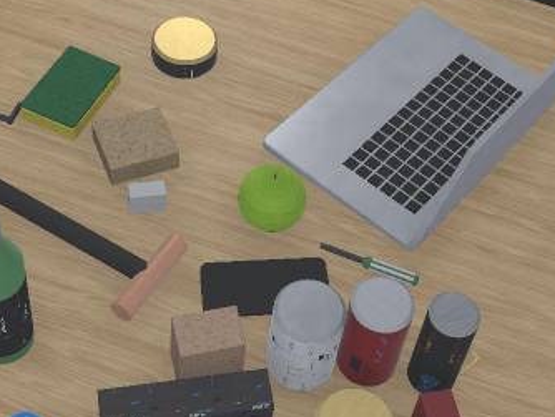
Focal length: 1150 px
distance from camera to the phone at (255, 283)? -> 1.30 m
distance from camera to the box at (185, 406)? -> 1.18 m
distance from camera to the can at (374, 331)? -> 1.15 m
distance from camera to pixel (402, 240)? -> 1.35 m
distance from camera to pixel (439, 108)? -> 1.48 m
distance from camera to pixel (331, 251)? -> 1.34 m
